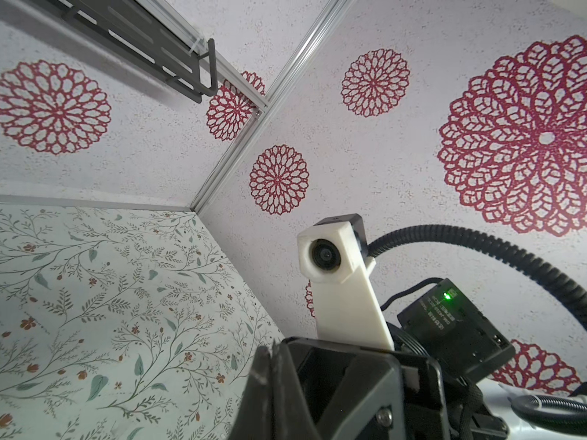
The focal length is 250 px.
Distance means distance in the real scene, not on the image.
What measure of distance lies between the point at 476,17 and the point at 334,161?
426 millimetres

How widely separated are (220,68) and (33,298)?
531 mm

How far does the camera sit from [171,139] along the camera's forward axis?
62.9cm

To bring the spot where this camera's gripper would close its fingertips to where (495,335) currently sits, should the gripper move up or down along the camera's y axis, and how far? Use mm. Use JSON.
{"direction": "down", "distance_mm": 25}

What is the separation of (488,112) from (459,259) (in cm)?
31.4

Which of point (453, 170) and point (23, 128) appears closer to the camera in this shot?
point (23, 128)

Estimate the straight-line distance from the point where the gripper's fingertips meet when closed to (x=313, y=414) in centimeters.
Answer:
8.1

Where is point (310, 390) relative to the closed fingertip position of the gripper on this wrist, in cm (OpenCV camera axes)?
(1.8, 4.6, 5.6)

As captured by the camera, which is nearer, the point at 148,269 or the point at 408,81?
the point at 148,269

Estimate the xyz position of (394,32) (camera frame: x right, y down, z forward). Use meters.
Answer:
(0.259, -0.454, 0.653)

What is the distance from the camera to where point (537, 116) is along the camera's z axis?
0.549 m

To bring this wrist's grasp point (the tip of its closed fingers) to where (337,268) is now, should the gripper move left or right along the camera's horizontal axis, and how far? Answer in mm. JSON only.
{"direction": "right", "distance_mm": 35}

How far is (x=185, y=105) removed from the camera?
59.1cm

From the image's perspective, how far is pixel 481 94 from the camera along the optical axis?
0.586m

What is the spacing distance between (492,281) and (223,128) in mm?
774

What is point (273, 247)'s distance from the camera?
31.01 inches

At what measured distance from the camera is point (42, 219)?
0.429m

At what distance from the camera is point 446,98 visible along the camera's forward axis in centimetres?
61.1

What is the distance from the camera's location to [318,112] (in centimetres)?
73.1

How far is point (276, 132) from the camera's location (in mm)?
781

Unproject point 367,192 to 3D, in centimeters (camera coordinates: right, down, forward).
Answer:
(19.6, -7.0, 68.4)

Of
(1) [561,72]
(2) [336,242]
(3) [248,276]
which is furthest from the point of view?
(3) [248,276]

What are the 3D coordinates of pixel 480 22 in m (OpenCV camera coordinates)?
(0.420, -0.419, 0.589)

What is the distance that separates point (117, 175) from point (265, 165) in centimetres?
41.2

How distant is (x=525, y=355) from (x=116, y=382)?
0.783 metres

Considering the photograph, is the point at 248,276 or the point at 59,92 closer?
the point at 59,92

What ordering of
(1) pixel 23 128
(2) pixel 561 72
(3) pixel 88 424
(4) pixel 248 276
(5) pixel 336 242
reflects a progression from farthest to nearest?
(4) pixel 248 276, (2) pixel 561 72, (1) pixel 23 128, (3) pixel 88 424, (5) pixel 336 242
